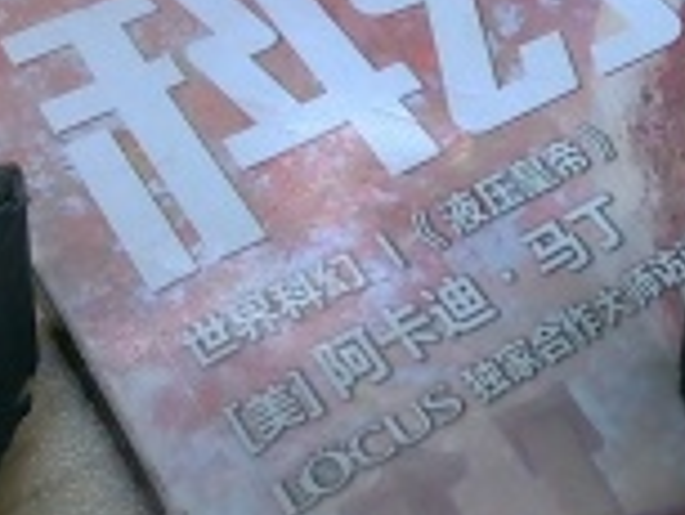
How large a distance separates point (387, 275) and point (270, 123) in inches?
0.92

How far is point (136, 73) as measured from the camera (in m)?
0.117

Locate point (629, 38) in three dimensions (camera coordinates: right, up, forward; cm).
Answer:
(3.8, 3.0, 13.2)

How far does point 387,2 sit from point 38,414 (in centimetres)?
7.0

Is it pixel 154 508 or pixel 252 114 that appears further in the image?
pixel 252 114

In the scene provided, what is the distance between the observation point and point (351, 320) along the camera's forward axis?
0.108 meters

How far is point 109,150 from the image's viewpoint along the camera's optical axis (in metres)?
0.111

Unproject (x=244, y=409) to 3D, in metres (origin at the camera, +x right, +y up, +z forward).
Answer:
(-0.010, -0.015, 0.101)

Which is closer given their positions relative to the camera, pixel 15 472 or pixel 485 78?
pixel 15 472

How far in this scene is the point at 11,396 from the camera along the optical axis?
3.70 inches

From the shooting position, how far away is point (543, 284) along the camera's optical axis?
112 mm

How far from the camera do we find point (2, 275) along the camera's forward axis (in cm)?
8.1

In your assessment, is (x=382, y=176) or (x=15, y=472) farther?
(x=382, y=176)

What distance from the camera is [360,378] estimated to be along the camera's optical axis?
0.105 m

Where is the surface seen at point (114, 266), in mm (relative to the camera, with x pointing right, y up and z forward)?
(-25, -1, 105)

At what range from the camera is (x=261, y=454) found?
0.325ft

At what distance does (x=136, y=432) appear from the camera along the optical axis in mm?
97

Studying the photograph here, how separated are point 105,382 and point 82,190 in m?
0.023

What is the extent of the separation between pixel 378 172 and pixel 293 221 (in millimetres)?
12

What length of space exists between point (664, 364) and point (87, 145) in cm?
6.9

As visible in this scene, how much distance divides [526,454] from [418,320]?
18 mm
